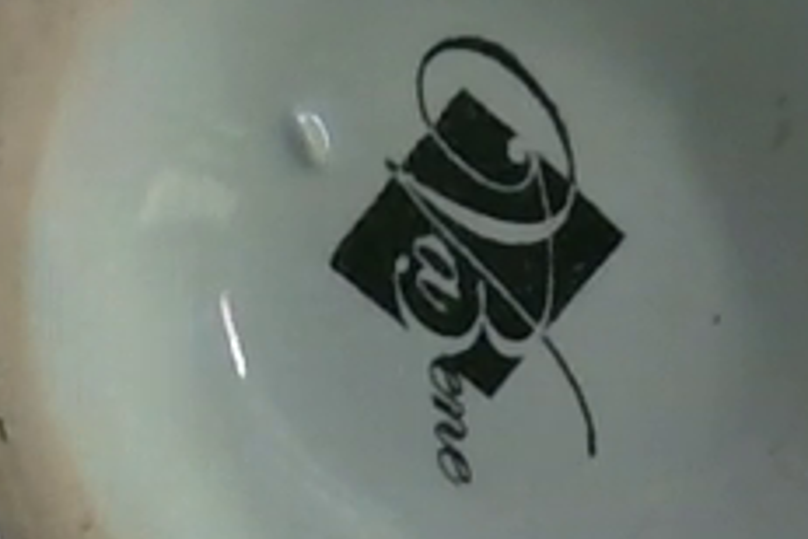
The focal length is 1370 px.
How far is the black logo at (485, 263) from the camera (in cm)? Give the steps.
Physical span ≈ 1.6 cm
Endpoints: (384, 314), (597, 208)
Apparent span = √((597 − 384)² + (314 − 208)²) = 238 px
Depth = focal length × physical span / apparent span = 1370 × 1.6 / 238 = 9.2 cm
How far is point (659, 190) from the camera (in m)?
0.092
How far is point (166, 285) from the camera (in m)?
0.094
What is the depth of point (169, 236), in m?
0.094
